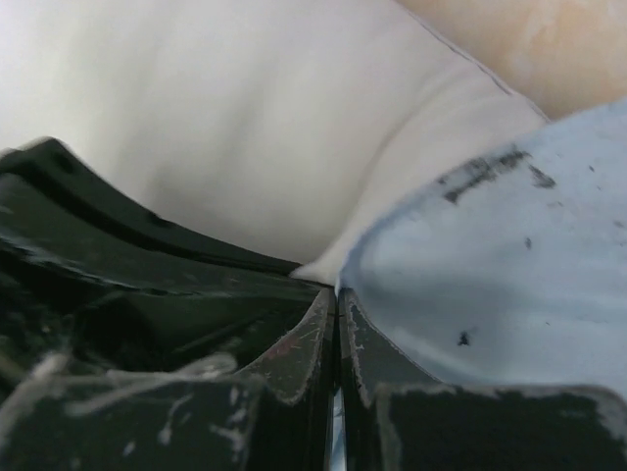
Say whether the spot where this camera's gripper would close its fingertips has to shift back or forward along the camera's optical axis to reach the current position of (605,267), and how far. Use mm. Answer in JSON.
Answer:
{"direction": "forward", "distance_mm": 31}

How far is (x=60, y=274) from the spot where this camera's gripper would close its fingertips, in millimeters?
83

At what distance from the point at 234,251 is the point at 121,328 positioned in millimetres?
44

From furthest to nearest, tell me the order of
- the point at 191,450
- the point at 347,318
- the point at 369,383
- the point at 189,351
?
1. the point at 189,351
2. the point at 347,318
3. the point at 369,383
4. the point at 191,450

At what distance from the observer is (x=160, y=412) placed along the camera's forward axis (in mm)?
33

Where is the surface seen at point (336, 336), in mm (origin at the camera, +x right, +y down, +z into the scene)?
(6, 25, 104)

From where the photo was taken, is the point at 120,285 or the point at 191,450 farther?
the point at 120,285

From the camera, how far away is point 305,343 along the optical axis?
0.09 metres

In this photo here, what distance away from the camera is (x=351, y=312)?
0.12 m

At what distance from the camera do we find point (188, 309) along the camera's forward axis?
13.7 centimetres

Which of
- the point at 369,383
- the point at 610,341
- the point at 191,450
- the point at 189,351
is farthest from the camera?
the point at 610,341

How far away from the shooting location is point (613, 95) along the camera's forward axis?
0.818ft

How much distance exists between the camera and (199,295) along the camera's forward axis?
13.3cm

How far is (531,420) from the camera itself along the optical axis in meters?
0.03

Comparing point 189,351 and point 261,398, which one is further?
point 189,351

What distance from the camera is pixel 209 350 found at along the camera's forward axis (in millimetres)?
149

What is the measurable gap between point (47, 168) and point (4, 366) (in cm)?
5.5

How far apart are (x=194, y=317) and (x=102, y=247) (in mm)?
35

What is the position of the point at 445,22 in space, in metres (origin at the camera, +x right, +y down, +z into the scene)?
(0.097, -0.157, 0.304)

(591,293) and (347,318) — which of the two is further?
(591,293)

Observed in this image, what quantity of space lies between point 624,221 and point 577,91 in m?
0.12

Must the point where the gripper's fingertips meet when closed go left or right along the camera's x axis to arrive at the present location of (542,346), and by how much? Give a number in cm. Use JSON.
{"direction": "right", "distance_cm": 9.3}

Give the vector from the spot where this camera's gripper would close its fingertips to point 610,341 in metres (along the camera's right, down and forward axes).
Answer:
(0.123, 0.026, 0.026)

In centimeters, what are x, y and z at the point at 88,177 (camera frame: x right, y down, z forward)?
(-7.0, -1.8, 13.8)

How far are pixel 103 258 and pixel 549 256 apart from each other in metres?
0.17

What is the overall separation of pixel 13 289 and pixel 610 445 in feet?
0.43

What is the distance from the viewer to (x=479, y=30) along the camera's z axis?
292 mm
